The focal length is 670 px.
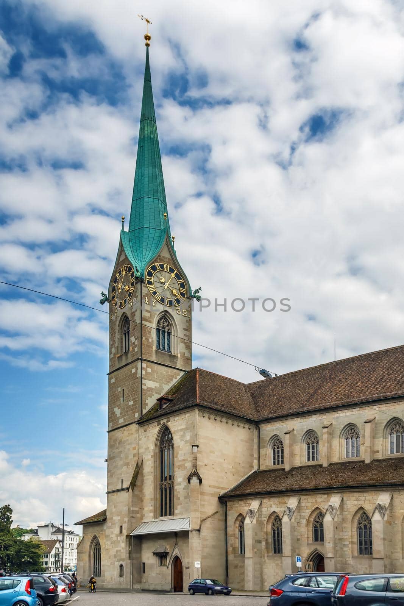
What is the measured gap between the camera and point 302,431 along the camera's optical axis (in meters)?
42.1

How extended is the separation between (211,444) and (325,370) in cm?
966

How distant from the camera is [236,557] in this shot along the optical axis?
38906mm

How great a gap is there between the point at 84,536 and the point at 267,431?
1587 cm

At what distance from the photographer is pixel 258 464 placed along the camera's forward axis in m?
44.2

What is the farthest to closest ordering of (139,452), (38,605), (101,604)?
(139,452), (101,604), (38,605)

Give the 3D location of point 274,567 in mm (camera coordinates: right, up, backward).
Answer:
(4000, -14573, -36906)

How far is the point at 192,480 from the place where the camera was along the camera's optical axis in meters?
39.3

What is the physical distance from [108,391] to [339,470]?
1888 cm

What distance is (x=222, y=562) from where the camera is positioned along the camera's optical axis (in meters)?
39.1

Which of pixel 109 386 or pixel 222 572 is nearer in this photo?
pixel 222 572

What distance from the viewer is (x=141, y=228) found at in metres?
53.1

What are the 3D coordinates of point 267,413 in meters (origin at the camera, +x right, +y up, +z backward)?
(4.36, -7.41, -44.88)

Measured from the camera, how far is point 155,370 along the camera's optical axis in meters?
47.2

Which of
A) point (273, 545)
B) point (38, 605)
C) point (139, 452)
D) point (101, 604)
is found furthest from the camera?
point (139, 452)

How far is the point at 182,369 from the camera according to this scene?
49.1m

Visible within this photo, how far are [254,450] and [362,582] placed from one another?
28547 mm

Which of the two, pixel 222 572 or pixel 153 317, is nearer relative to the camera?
pixel 222 572

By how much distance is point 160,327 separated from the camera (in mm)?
49094

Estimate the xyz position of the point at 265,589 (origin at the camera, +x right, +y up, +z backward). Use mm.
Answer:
(3497, -15654, -36656)

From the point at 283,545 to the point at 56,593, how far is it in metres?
15.0

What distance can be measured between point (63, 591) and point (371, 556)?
50.0 feet

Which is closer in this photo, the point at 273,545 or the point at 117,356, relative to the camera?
the point at 273,545
